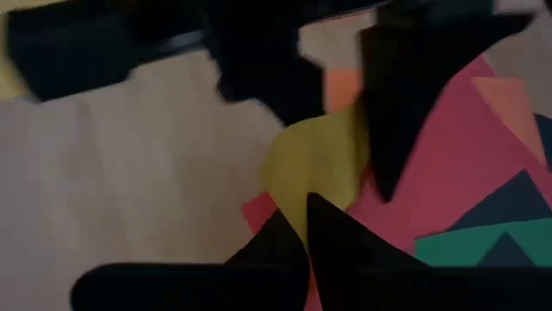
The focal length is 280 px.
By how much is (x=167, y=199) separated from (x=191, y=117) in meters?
0.068

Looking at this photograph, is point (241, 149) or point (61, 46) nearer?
point (61, 46)

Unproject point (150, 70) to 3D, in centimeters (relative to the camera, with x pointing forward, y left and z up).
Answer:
(22.8, 10.5, 7.2)

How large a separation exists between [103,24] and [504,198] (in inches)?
13.61

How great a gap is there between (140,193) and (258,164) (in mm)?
92

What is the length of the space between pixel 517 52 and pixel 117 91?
16.49 inches

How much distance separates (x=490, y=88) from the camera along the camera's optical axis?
0.297 m

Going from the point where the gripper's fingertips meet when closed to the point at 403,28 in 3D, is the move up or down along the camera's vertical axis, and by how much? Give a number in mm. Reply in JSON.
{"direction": "up", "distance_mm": 66}

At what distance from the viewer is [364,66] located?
0.131 metres

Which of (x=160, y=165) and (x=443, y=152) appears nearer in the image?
(x=160, y=165)

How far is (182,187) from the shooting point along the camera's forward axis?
215 millimetres

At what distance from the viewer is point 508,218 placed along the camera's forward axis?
270 millimetres

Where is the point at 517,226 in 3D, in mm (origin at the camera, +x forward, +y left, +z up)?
(270, -234, -67)

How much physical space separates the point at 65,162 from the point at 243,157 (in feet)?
0.426

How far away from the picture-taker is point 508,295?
3.5 centimetres

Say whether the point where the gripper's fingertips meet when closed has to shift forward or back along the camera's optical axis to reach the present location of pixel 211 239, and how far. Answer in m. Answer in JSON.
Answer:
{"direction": "forward", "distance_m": 0.102}

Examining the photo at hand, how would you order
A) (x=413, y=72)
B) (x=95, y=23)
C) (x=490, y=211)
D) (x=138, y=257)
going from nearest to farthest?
(x=95, y=23) → (x=413, y=72) → (x=138, y=257) → (x=490, y=211)

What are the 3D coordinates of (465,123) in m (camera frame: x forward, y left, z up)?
(0.282, -0.191, 0.035)

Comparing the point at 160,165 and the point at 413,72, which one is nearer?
the point at 413,72

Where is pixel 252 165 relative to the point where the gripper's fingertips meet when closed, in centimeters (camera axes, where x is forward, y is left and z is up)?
(11.9, 3.1, 1.3)

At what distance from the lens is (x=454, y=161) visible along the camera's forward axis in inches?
10.67

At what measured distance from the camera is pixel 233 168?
225mm

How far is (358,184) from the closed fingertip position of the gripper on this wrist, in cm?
3.8

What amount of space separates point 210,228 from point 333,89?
16.1 centimetres

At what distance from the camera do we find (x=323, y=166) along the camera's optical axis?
0.116 meters

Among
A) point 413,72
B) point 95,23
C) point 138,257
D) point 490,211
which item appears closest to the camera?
point 95,23

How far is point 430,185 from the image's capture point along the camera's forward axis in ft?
0.855
